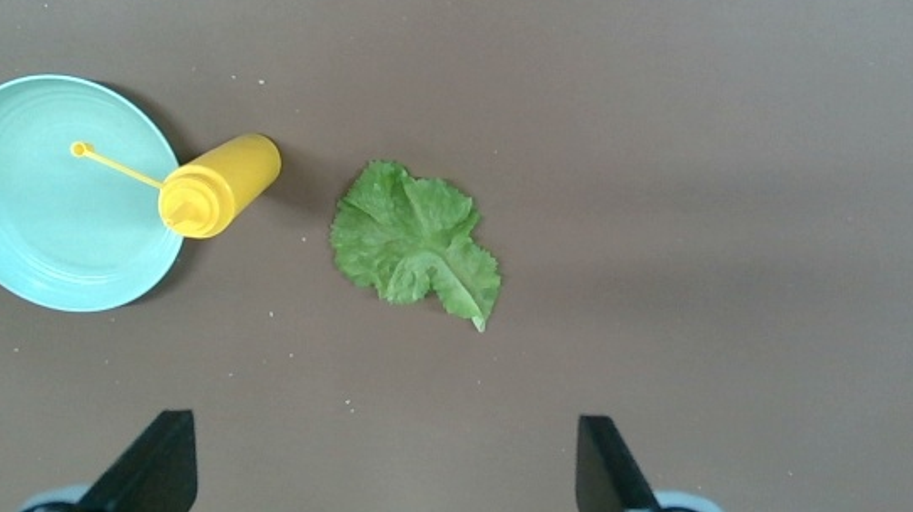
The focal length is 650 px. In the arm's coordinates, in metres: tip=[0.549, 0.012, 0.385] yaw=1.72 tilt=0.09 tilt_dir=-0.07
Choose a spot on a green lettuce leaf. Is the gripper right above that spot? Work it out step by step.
Green lettuce leaf: pixel (403, 241)
Going straight down, the gripper lands at: (426, 171)
Gap right in the image ≈ -0.020 m
Gap up in the image ≈ -0.059 m
Image right, in the arm's axes = (cos(yaw), sin(yaw)) = (cos(1.72), sin(1.72)) = (-0.149, 0.989)
Image up, in the arm's axes = (-sin(yaw), cos(yaw)) = (-0.989, -0.149)
Move = gap right × image right + gap up × image up = -0.020 × (-0.149, 0.989) + (-0.059) × (-0.989, -0.149) = (0.061, -0.011) m
Goal = tip + move = (0.549, 0.012) + (0.061, -0.011) = (0.610, 0.001) m
Distance to move = √(0.061² + (-0.011)²) = 0.062 m
Lined up (within 0.02 m)? 0.062 ≥ 0.02, so no
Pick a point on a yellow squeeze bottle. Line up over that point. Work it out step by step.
Yellow squeeze bottle: pixel (204, 194)
Going straight down, the gripper lands at: (426, 171)
Gap right in the image ≈ -0.132 m
Gap up in the image ≈ 0.013 m, after correcting for the viewing angle (in raw pixels, the point is below the landing spot)
Image right, in the arm's axes = (cos(yaw), sin(yaw)) = (cos(1.72), sin(1.72)) = (-0.149, 0.989)
Image up, in the arm's axes = (-sin(yaw), cos(yaw)) = (-0.989, -0.149)
Move = gap right × image right + gap up × image up = -0.132 × (-0.149, 0.989) + 0.013 × (-0.989, -0.149) = (0.007, -0.132) m
Goal = tip + move = (0.549, 0.012) + (0.007, -0.132) = (0.556, -0.120) m
Distance to move = √(0.007² + (-0.132)²) = 0.132 m
Lined up before the move (within 0.02 m)? 0.132 ≥ 0.02, so no
